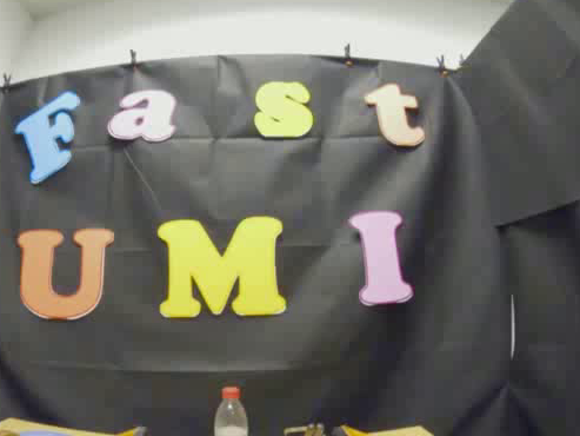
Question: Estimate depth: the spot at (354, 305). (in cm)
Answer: Approx. 106.8 centimeters.

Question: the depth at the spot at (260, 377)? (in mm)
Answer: Approx. 977 millimeters.

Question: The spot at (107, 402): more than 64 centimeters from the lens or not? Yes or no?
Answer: Yes.

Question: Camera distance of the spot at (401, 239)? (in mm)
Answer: Approx. 1134 millimeters.

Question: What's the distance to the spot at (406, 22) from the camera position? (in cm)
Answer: Approx. 148.2 centimeters.

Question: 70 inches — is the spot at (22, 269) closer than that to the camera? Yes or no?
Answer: Yes.

